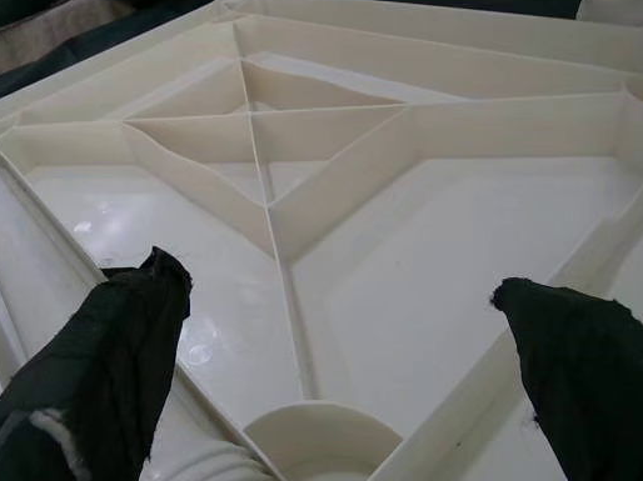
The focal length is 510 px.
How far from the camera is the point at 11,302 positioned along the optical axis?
201 mm

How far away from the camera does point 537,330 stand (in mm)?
92

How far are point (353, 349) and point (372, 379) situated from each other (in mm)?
15

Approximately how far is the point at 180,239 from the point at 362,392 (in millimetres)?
126

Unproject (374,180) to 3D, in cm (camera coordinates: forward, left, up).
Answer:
(24.7, -2.5, 2.9)

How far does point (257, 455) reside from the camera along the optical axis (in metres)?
0.13

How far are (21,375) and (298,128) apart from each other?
22.9cm

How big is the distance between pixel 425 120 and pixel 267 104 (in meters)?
0.15

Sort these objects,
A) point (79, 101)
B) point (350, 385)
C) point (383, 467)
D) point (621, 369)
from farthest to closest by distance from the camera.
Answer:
1. point (79, 101)
2. point (350, 385)
3. point (383, 467)
4. point (621, 369)

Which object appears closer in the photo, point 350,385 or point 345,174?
point 350,385

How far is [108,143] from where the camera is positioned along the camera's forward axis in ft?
1.08

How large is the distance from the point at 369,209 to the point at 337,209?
0.02 meters

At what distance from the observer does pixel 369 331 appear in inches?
7.21

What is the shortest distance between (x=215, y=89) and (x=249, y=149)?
10.3 centimetres

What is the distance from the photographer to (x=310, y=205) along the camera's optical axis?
0.23 m

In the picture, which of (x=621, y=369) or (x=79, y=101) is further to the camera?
(x=79, y=101)

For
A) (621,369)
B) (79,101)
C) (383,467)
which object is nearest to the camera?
(621,369)

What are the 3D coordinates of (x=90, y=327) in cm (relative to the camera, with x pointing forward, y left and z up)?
(7.0, 3.2, -1.2)

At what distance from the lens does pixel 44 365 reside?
0.209ft

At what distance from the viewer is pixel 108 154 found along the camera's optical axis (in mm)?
331

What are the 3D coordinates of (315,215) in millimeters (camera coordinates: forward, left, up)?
(229, 3, 11)

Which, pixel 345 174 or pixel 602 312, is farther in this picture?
pixel 345 174

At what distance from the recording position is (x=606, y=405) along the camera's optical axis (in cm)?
7.1
